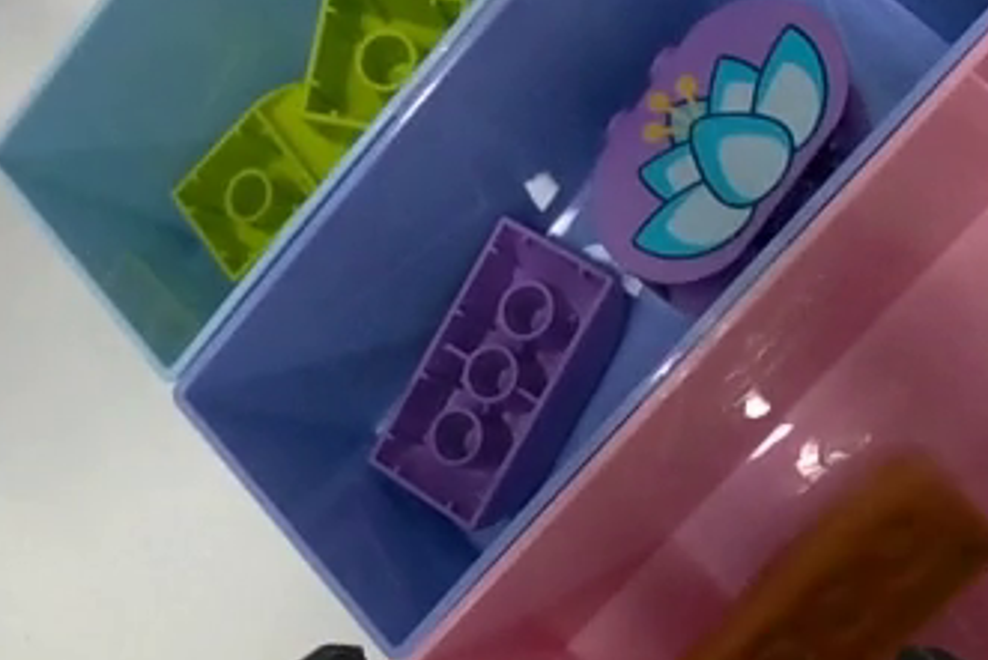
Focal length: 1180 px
Q1. Keeping the purple brick @ 517,356 visible while masking the orange lego @ 855,586, from which side of the image should a card slide in: left or right?
A1. right

Q2. Which way would a fan aimed from the orange lego @ 855,586 at the purple brick @ 517,356 push the air, left or right as seen by the camera?
A2. left

